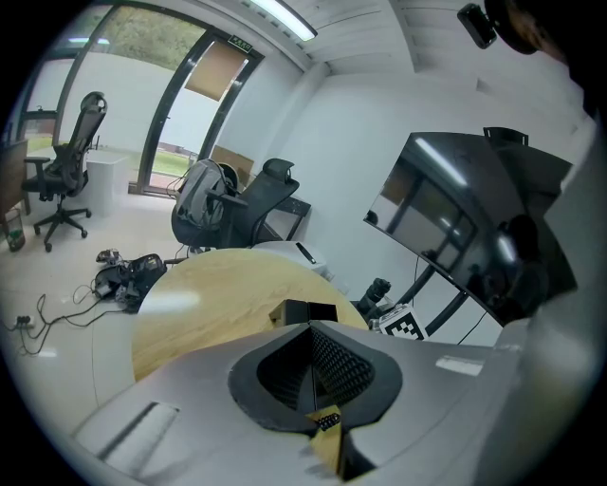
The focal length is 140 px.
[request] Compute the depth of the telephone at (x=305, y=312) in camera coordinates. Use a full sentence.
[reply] The camera is separated from the telephone at (x=305, y=312) by 239 millimeters.
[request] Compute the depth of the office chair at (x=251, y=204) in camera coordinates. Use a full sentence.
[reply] The camera is separated from the office chair at (x=251, y=204) by 985 millimeters.
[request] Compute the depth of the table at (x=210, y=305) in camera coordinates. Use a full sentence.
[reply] The camera is separated from the table at (x=210, y=305) by 235 millimeters.
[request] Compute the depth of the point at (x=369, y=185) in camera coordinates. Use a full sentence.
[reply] The camera is separated from the point at (x=369, y=185) by 1027 millimeters.
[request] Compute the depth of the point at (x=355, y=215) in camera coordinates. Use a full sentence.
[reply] The camera is separated from the point at (x=355, y=215) by 1105 millimeters.
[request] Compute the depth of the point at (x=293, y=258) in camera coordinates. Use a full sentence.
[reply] The camera is separated from the point at (x=293, y=258) by 1021 millimeters.
